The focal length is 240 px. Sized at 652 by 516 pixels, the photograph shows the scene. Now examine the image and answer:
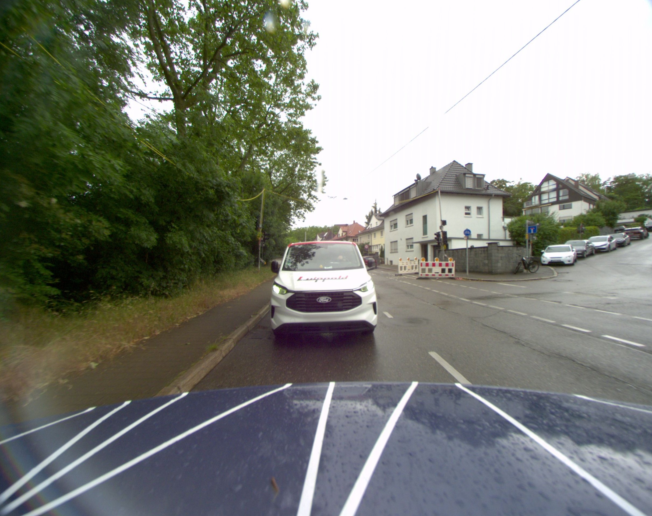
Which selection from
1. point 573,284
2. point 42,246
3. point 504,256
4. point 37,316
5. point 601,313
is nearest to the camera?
point 42,246

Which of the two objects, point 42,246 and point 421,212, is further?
point 421,212

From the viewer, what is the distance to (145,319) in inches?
195

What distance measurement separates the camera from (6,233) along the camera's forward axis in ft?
13.1

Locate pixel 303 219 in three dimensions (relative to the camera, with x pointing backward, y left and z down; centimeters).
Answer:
(-3133, 288, -491)

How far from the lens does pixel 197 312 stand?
6482 mm

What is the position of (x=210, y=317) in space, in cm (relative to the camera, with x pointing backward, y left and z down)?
(-655, 306, 156)

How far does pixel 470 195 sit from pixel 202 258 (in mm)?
25710

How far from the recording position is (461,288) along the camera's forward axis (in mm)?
10979

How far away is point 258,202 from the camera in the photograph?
61.7 feet

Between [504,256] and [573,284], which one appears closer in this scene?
[573,284]

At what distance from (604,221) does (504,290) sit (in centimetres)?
4131

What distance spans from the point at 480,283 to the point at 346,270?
11.1 meters

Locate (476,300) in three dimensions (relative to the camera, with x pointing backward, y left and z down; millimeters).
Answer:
(-8457, -5299, 1490)

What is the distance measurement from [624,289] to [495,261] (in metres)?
5.62

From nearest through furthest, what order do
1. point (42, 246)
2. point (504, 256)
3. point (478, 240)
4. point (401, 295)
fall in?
point (42, 246), point (401, 295), point (504, 256), point (478, 240)

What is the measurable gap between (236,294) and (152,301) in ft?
8.72

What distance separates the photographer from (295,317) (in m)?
3.90

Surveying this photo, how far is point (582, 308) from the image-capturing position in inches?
260

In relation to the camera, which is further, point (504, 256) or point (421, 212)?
point (421, 212)

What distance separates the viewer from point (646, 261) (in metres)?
16.3

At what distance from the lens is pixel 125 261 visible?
6329 millimetres

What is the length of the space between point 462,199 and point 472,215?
205 cm
